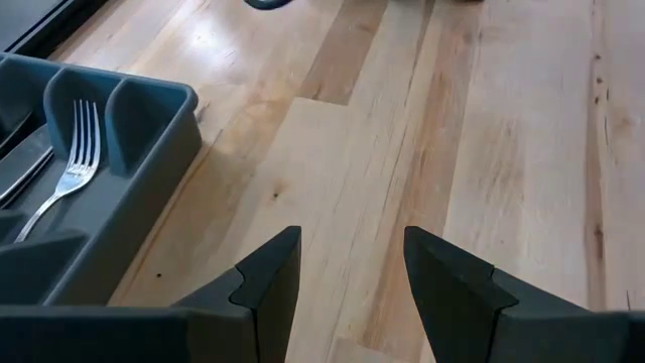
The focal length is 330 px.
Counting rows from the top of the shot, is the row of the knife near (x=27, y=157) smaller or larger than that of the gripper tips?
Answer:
Smaller.
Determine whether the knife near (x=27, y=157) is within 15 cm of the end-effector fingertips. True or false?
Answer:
False.
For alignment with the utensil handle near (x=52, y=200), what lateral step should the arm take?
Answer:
Left 20.7 cm.
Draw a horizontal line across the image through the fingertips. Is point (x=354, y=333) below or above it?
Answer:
Below.
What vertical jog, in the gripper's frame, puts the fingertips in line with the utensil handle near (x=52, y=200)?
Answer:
Down 3.5 cm.
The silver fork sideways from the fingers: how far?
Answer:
Left 19.5 cm.
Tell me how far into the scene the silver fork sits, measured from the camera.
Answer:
24.7 cm.
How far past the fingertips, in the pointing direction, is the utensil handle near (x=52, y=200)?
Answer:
11.8 cm.
